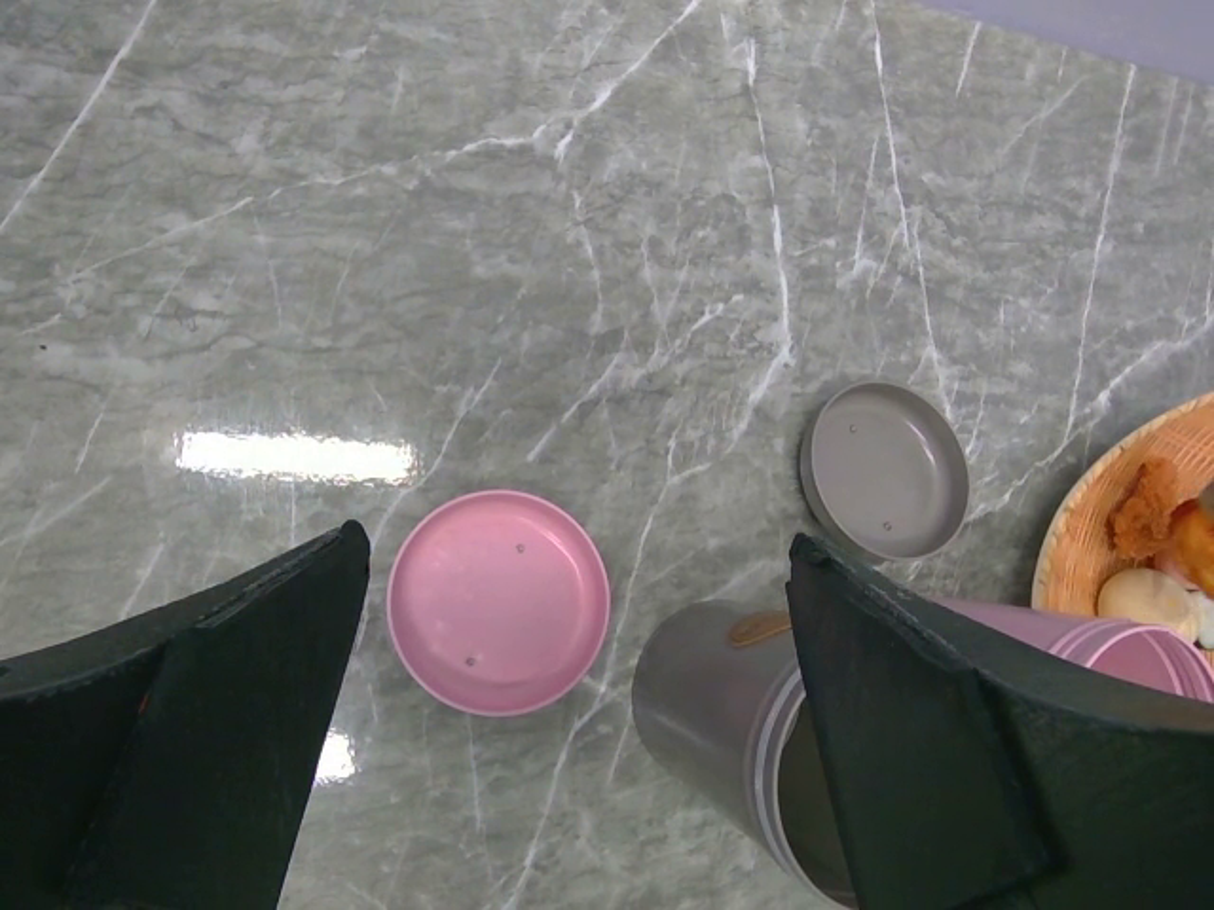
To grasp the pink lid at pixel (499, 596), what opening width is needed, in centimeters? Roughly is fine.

approximately 11 cm

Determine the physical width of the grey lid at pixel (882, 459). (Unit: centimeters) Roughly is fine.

approximately 11 cm

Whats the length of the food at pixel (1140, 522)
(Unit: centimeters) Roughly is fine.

approximately 7 cm

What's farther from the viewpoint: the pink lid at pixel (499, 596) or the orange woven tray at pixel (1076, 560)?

the orange woven tray

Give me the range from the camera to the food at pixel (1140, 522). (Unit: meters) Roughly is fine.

approximately 0.49 m

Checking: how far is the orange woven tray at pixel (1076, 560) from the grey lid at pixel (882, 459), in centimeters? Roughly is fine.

approximately 16 cm

